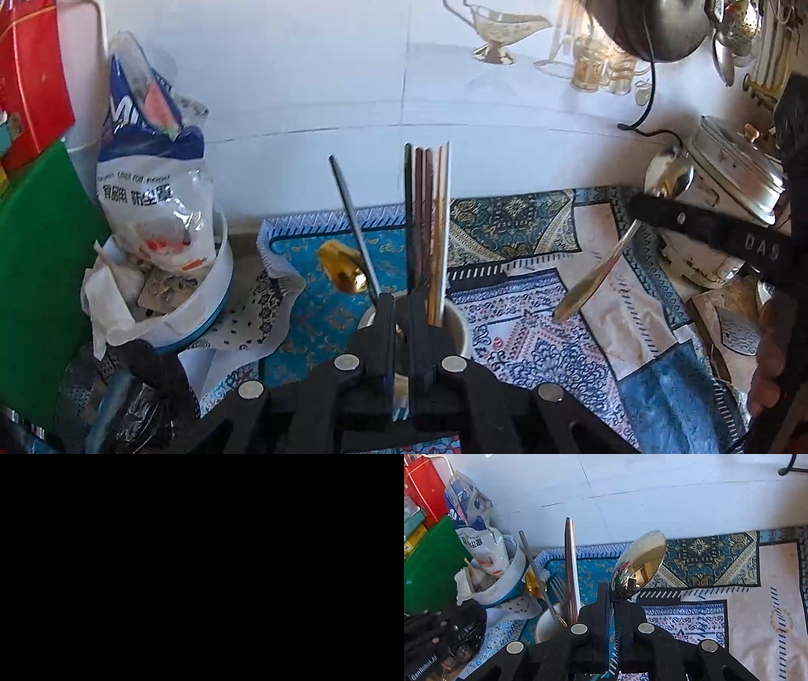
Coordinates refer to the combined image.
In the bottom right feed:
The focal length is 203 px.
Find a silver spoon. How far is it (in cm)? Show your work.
Pixel: (639, 565)
Edges: (616, 592), (662, 533)
Span in pixels = √((662 - 616)² + (592 - 533)²) = 75 px
Actual span ≈ 4.2 cm
Depth = focal length · actual span / span in pixels = 203 · 4.2 / 75 = 11.4 cm
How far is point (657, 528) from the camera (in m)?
0.367
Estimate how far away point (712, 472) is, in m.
0.264
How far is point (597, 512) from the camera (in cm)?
37.6
